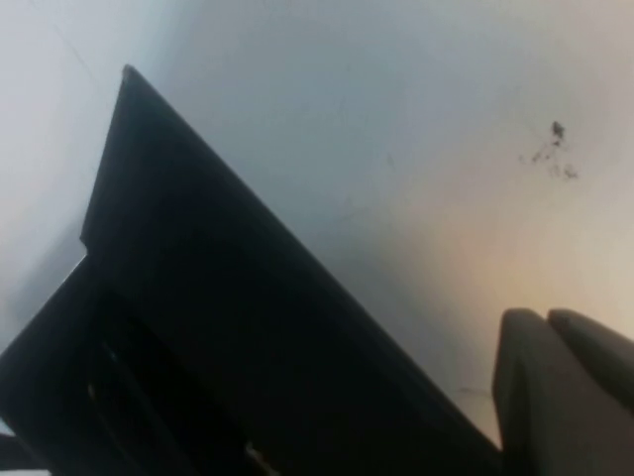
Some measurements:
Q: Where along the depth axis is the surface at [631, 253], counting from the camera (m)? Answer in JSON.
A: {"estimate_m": 0.168}
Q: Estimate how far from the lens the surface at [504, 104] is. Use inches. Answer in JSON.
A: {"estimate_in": 6.9}
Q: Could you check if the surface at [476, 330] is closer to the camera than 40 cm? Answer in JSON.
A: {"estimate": true}
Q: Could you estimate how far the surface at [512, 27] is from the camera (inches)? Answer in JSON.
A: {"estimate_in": 6.9}
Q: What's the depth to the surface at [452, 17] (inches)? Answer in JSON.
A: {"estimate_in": 7.1}
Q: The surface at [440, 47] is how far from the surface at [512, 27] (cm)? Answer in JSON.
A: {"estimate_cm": 2.1}
